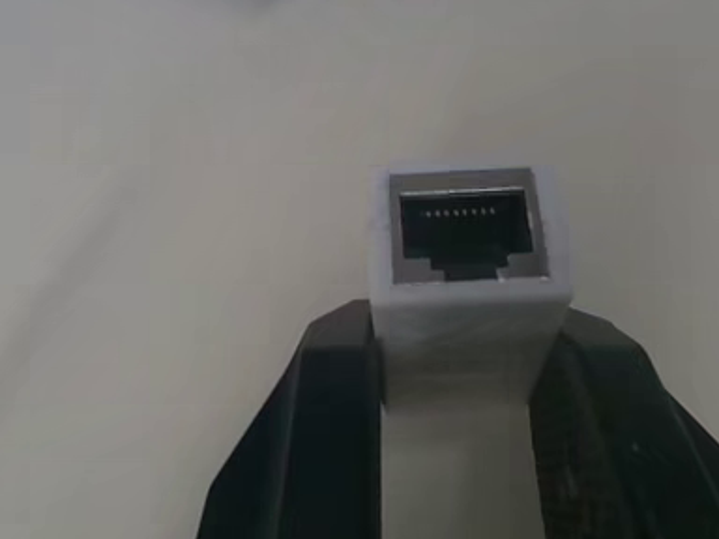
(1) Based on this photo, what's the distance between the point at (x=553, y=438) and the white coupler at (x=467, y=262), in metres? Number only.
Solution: 0.022
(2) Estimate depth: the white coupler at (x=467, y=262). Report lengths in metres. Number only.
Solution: 0.078
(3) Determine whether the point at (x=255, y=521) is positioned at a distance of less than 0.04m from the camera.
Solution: no
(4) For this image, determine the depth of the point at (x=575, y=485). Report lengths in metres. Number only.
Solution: 0.073
